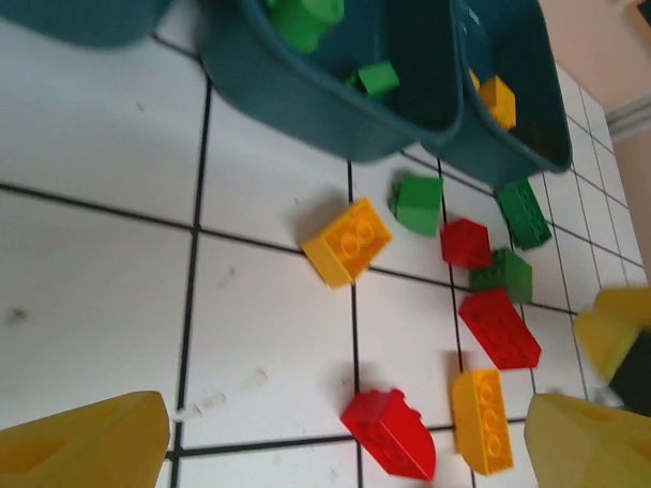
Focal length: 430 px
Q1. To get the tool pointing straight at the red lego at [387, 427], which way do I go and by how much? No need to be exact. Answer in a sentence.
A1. Correction is 21 millimetres right and 94 millimetres down.

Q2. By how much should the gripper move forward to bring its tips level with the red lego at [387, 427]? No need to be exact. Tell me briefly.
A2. About 81 millimetres along the axis.

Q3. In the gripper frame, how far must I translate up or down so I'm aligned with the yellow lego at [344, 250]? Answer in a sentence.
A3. Move the gripper 28 millimetres down.

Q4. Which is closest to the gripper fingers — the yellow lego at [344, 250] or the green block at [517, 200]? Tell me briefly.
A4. closer: the yellow lego

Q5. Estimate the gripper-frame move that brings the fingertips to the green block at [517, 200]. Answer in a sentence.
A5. Move 159 millimetres right, 52 millimetres down and 303 millimetres forward.

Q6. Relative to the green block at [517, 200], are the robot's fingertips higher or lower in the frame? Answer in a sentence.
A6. The robot's fingertips are lower in the frame.

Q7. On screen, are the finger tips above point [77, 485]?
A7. Yes.

